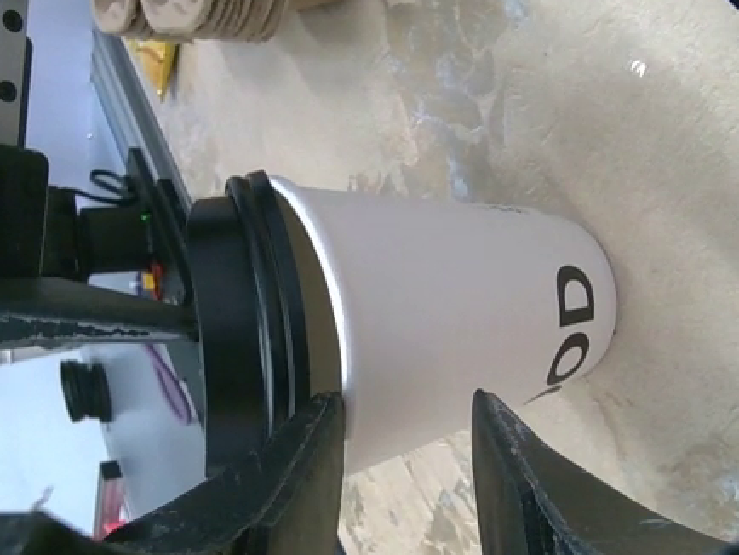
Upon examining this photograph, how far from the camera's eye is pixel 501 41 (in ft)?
0.820

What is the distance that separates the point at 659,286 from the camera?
0.653 feet

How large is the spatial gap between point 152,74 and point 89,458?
2242 mm

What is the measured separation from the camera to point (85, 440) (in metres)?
2.526

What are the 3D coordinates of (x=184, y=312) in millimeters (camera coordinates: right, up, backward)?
(-49, -10, -182)

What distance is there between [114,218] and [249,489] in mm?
585

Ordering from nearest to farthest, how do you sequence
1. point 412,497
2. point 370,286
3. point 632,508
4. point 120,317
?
point 632,508 → point 370,286 → point 120,317 → point 412,497

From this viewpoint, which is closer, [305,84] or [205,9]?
[205,9]

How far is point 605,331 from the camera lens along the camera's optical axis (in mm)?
208

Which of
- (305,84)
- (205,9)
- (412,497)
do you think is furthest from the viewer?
(305,84)

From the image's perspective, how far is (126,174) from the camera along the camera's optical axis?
2.312 feet

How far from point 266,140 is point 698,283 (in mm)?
309

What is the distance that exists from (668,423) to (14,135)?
0.220 m

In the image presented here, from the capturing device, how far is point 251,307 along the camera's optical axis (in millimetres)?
155

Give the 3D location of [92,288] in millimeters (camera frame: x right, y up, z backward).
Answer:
(-80, -4, -199)

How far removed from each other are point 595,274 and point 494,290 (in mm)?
50

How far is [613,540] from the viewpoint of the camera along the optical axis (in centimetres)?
6.4

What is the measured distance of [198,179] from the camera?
56.3 centimetres

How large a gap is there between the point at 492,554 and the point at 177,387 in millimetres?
588

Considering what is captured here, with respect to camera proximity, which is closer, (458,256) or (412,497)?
(458,256)

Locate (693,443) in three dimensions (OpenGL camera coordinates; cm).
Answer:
(9.8, -5.0, -19.2)

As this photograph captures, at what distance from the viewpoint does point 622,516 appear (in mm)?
74
